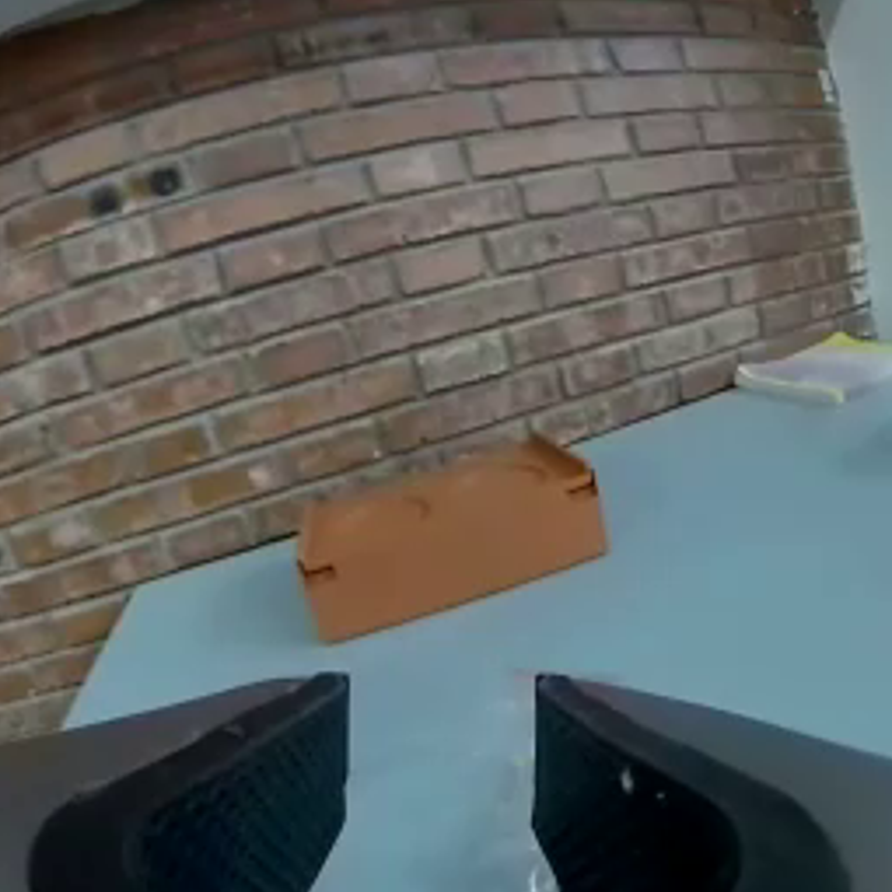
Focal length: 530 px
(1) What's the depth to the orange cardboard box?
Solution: 396 mm
